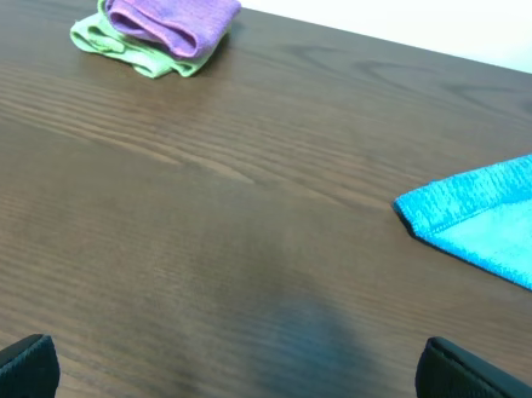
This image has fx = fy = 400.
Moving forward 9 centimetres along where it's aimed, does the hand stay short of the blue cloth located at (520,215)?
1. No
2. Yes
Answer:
2. Yes
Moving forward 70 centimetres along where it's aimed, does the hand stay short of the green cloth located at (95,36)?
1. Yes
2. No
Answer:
2. No
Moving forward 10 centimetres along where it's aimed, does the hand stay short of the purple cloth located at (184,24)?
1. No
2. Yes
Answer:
2. Yes
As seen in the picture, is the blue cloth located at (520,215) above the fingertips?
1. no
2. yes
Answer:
2. yes
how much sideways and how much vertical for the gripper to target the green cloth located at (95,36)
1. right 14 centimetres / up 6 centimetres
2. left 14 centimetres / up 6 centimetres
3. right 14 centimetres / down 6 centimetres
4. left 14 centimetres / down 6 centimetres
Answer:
2. left 14 centimetres / up 6 centimetres
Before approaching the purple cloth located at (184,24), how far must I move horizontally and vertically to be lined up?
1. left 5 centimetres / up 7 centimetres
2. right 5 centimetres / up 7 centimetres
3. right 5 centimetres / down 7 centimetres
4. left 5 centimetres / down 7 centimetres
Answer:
1. left 5 centimetres / up 7 centimetres
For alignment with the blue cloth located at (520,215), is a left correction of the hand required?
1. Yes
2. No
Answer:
2. No
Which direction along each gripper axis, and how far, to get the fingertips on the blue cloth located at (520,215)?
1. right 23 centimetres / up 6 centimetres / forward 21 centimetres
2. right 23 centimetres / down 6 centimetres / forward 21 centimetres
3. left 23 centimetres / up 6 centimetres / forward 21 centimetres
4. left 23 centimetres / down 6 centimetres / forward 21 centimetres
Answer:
2. right 23 centimetres / down 6 centimetres / forward 21 centimetres
